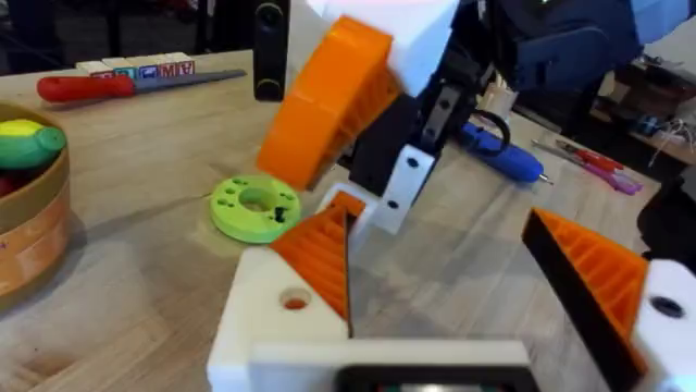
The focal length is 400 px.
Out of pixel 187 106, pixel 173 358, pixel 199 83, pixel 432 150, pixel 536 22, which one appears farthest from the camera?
pixel 199 83

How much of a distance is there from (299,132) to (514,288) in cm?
38.4

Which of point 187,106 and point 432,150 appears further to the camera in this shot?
point 187,106

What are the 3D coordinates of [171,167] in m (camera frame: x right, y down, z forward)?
(-0.191, -0.036, 0.436)

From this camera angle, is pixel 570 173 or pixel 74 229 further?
pixel 570 173

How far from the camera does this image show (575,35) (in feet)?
0.82

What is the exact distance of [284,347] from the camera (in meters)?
0.09

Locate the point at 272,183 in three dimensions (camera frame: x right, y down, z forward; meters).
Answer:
(-0.078, -0.018, 0.427)

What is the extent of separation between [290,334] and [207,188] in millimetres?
357

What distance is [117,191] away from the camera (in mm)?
387

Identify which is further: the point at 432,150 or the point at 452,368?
the point at 432,150

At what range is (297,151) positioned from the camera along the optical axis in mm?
119

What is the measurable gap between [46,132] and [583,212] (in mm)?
662

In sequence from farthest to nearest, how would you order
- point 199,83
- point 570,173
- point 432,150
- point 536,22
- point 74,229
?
point 570,173 > point 199,83 > point 74,229 > point 536,22 > point 432,150

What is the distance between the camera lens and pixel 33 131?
0.25 metres

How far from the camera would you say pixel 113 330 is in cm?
27.7

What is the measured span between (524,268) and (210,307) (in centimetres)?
34.7

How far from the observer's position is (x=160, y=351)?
27.5 cm

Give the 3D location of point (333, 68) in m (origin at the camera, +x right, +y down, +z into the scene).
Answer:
(-0.003, -0.039, 0.116)

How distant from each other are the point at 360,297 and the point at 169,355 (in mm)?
162

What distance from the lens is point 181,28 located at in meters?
3.27

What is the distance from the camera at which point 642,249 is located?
22.29 inches

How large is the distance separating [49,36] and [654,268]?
1642mm
